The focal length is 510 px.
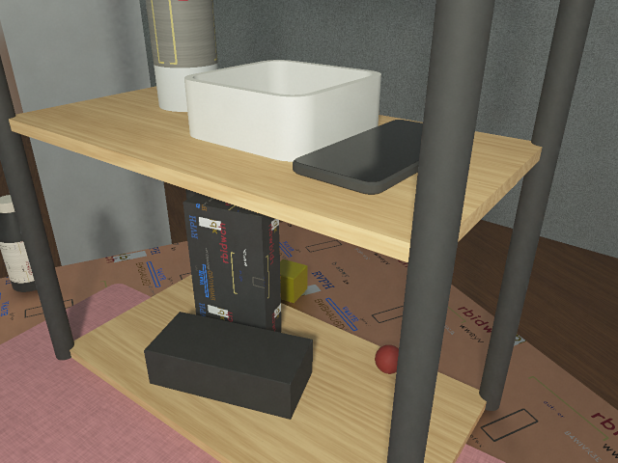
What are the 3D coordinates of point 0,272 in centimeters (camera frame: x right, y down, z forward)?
(-134.6, 17.9, 223.9)

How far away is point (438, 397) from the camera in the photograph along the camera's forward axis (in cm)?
51.7

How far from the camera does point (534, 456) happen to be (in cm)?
47.1

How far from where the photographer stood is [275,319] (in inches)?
23.05

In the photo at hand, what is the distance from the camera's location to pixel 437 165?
21.7cm

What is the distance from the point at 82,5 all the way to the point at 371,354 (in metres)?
1.399

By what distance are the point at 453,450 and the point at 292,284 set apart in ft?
0.951

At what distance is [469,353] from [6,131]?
0.532 metres

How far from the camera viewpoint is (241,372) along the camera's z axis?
0.483m

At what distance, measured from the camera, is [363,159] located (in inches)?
13.37

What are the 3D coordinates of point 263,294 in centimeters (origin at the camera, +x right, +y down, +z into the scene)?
(-4.9, 6.7, 54.6)

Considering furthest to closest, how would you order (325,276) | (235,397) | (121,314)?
(325,276), (121,314), (235,397)

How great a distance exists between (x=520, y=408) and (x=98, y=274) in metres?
0.582

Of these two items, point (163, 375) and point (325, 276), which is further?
point (325, 276)

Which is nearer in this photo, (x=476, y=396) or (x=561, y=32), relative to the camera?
(x=561, y=32)

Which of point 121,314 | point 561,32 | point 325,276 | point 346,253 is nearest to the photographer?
point 561,32

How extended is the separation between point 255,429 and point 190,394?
0.082 meters

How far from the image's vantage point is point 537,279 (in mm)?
2209

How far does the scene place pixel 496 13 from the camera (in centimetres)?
232.8

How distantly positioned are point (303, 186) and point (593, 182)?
7.854 ft

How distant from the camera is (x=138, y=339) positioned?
597 mm

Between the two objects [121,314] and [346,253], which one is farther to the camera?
[346,253]

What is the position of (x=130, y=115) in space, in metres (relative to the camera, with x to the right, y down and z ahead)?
(-0.164, -0.107, 0.472)
